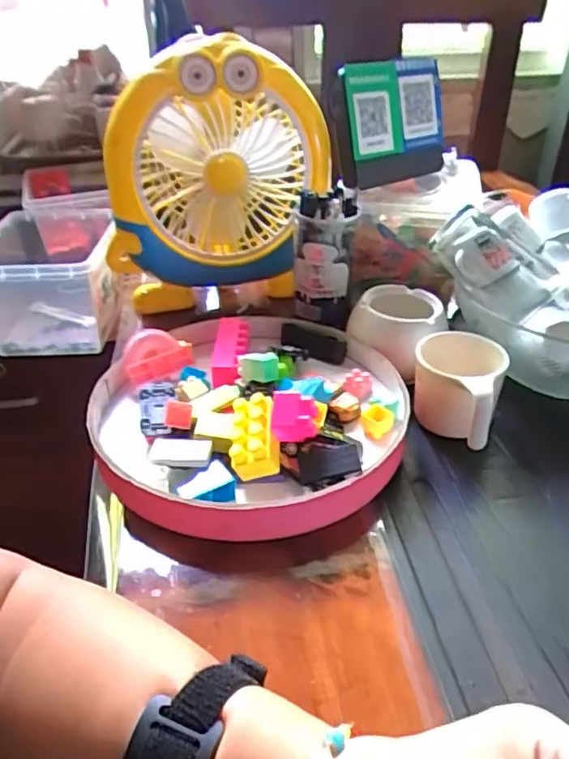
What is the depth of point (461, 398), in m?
0.49
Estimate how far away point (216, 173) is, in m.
0.59
